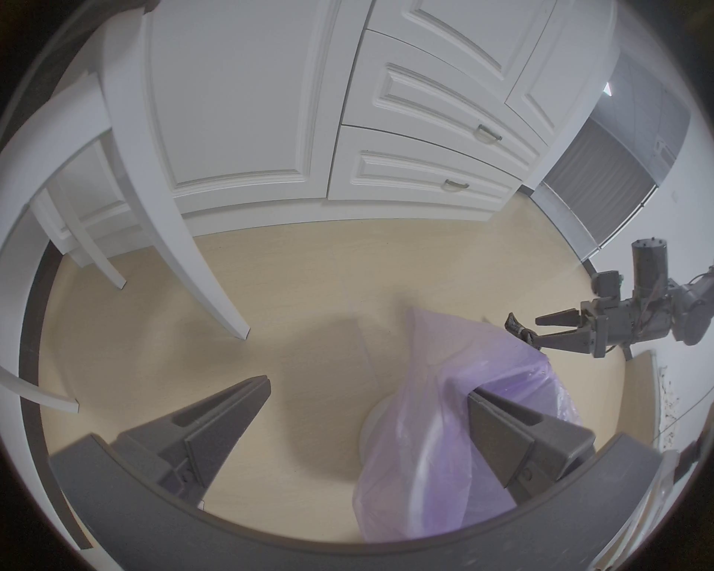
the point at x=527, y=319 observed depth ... 53.0 centimetres
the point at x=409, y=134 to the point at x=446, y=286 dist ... 39.4 centimetres
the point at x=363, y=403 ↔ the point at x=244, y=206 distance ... 48.3 centimetres
